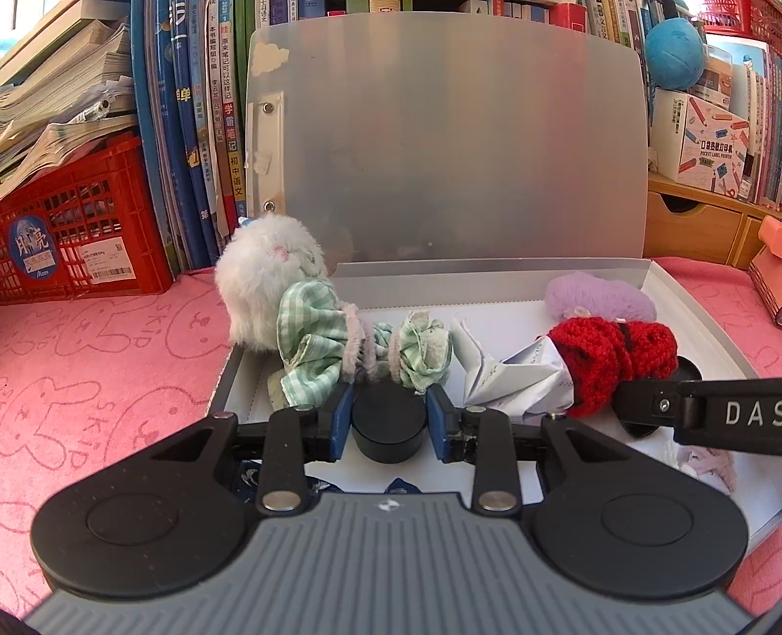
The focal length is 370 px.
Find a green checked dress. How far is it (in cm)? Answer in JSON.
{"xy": [310, 326], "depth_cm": 15.7}
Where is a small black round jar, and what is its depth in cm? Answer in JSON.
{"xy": [388, 430], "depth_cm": 14.5}
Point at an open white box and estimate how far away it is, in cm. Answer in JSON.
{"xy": [684, 312], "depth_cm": 20.1}
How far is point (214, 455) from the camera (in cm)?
7.1
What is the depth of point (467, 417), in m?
0.107
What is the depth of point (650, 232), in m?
0.286
